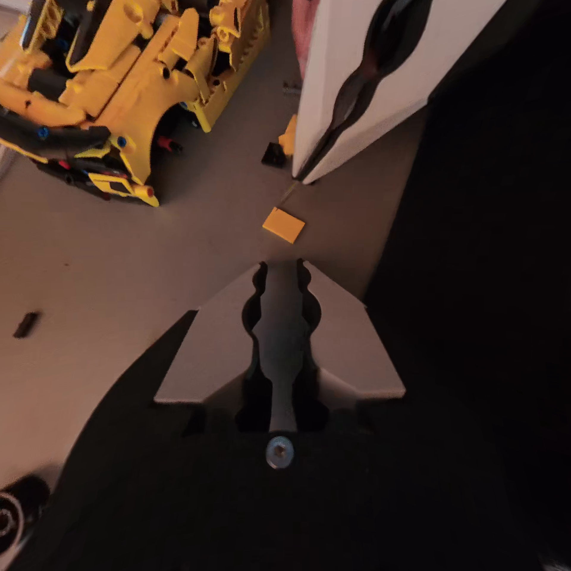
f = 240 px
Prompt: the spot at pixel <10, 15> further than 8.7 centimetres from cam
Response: yes

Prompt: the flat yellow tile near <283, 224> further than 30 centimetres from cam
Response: no

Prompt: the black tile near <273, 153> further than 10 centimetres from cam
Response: yes

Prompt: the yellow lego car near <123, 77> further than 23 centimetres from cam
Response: no

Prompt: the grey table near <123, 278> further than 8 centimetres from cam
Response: yes

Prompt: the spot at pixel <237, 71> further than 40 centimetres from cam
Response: no

